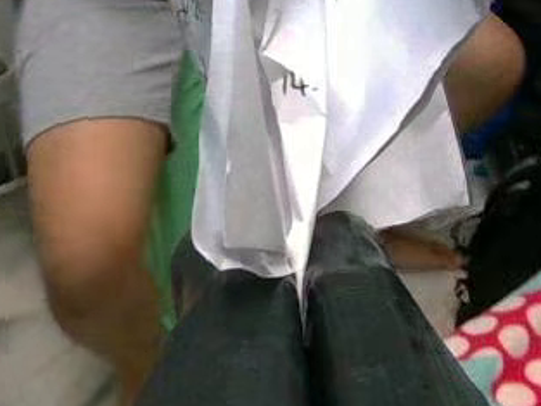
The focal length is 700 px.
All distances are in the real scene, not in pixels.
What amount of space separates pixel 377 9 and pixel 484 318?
45.6 cm

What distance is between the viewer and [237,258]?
3.04 inches

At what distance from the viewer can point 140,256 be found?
2.317 ft

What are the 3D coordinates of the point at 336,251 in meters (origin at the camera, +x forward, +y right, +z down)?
(0.083, 0.007, 0.006)

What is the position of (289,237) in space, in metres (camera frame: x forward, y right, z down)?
(0.079, 0.002, 0.004)

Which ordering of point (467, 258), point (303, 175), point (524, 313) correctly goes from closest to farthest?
1. point (303, 175)
2. point (524, 313)
3. point (467, 258)

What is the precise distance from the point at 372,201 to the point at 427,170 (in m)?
0.01

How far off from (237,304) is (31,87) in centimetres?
64.0

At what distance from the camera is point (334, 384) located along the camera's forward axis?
0.210 feet

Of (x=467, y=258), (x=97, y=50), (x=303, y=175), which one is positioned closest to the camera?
(x=303, y=175)

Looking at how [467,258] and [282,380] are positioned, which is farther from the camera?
[467,258]

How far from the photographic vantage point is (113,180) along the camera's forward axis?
2.130ft

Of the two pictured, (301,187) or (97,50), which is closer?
(301,187)

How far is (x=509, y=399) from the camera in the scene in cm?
47.0

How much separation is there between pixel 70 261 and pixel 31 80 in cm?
18.1

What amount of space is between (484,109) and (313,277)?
2.779ft

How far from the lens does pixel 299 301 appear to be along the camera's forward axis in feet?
0.25

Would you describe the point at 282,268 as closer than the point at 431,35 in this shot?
Yes

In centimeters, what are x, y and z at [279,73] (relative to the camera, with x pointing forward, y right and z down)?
(9.6, 0.1, -1.8)

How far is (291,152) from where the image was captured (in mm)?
87

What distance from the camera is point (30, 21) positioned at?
0.69 m

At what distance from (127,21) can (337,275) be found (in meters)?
0.68

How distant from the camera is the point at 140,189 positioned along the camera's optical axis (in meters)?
0.68
